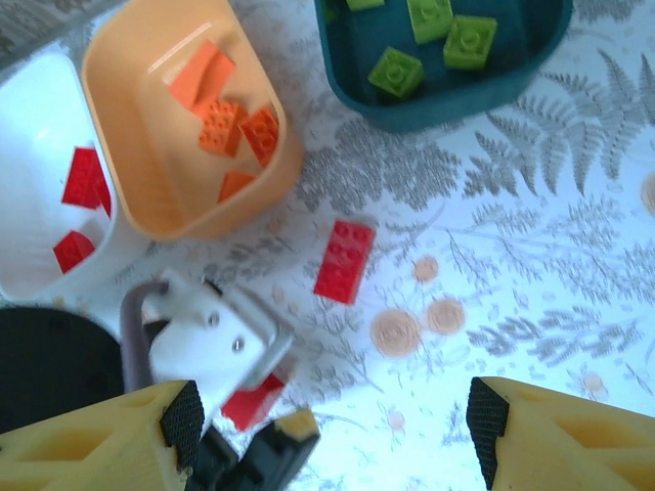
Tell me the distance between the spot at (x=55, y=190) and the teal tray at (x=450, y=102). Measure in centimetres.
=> Straight line: 44.9 centimetres.
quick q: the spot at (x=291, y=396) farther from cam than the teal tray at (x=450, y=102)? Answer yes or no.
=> Yes
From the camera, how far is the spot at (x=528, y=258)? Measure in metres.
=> That's 0.292 metres.
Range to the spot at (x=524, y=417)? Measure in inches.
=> 2.8 inches from the camera.
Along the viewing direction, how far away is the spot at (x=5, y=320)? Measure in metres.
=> 0.129 metres from the camera.
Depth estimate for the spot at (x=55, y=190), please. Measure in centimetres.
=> Roughly 46.4 centimetres from the viewpoint.
